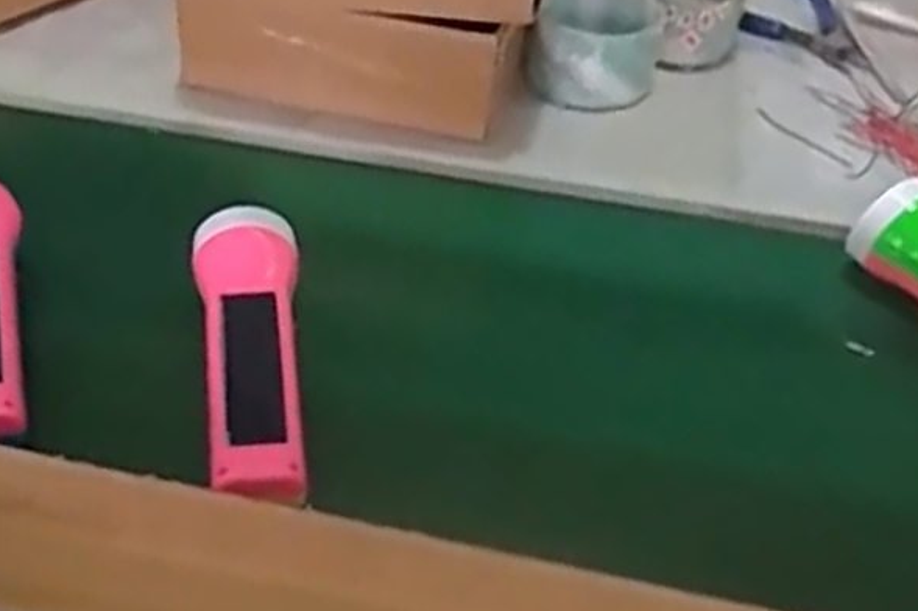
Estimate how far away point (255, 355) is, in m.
0.549
